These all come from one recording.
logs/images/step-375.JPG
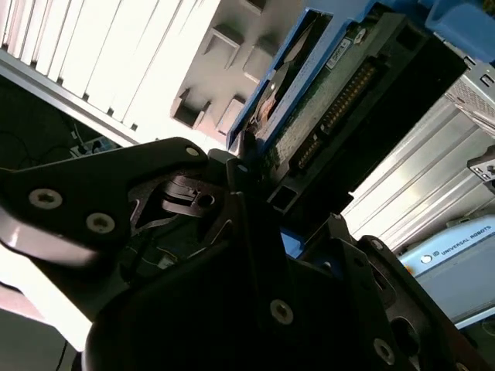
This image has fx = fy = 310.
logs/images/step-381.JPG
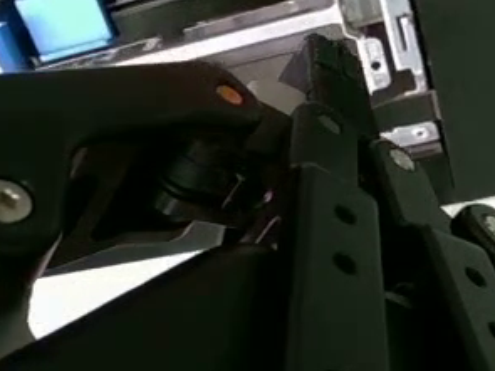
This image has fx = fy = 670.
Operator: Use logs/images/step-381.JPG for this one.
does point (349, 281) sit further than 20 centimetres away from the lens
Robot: No
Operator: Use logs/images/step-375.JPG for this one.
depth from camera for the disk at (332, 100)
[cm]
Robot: 11.0 centimetres
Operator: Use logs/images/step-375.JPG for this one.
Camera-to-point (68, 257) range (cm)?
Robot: 6.5 centimetres
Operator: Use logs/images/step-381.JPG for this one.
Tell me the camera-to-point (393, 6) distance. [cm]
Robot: 18.2 centimetres
